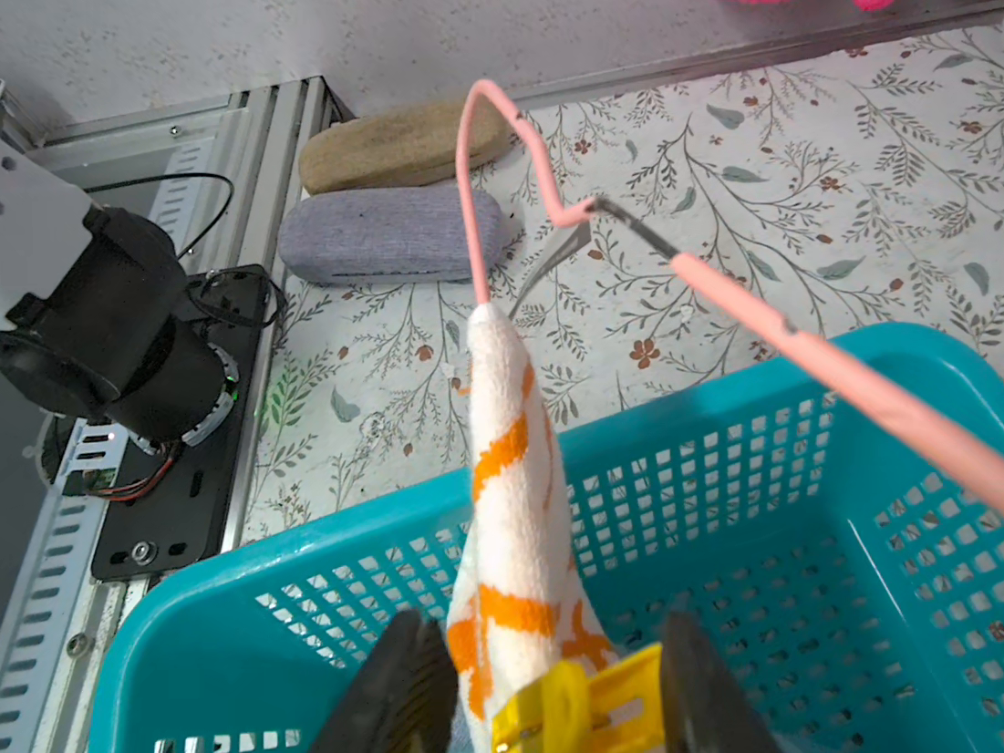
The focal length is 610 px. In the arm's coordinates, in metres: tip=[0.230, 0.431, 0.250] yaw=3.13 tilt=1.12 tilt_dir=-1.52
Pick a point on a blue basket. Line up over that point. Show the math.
Blue basket: at (916, 644)
Going straight down, the gripper lands at: (561, 675)
Error right in the picture: about 0.145 m
Error up in the picture: about 0.038 m
Picture right, in the arm's axes = (cos(yaw), sin(yaw)) = (cos(3.13), sin(3.13)) = (-1.000, 0.012)
Picture up, in the arm's axes = (-sin(yaw), cos(yaw)) = (-0.012, -1.000)
Move = error right * picture right + error up * picture up = 0.145 * (-1.000, 0.012) + 0.038 * (-0.012, -1.000) = (-0.145, -0.036) m
Target = tip + move = (0.230, 0.431) + (-0.145, -0.036) = (0.085, 0.395) m
Distance to move = sqrt((-0.145)^2 + (-0.036)^2) = 0.149 m
Lined up before moving (within 0.02 m)? 0.149 >= 0.02, so no
